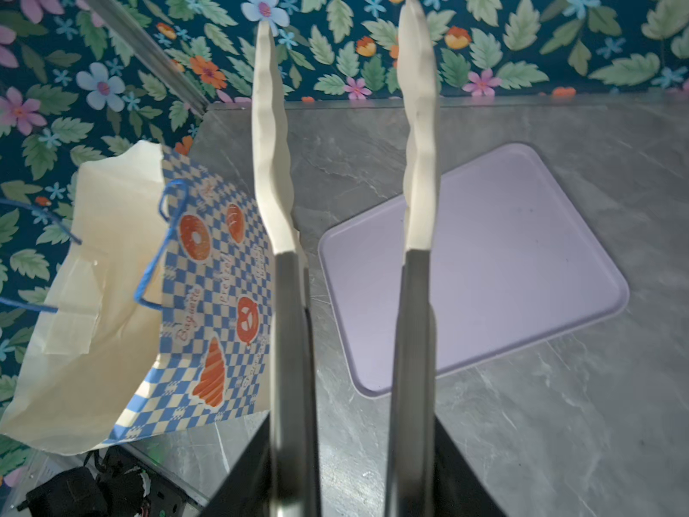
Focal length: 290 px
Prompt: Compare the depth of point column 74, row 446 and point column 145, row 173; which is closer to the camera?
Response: Point column 74, row 446 is the nearer one.

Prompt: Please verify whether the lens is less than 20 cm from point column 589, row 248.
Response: no

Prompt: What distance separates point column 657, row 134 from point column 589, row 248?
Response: ~19.2 cm

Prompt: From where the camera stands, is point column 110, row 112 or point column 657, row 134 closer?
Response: Point column 657, row 134, by the look of it.

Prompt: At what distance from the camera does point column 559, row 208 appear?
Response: Its depth is about 41.2 cm.

